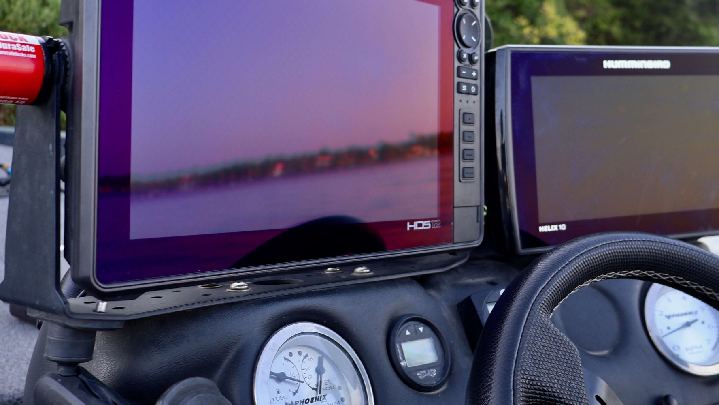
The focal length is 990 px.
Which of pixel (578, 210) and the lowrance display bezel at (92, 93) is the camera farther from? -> pixel (578, 210)
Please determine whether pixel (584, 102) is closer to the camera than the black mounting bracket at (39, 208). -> nope
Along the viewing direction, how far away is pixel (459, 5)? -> ~105.9 cm
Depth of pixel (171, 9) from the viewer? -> ~79.4 cm
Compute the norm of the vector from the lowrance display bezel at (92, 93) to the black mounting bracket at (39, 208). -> ~11.0 cm
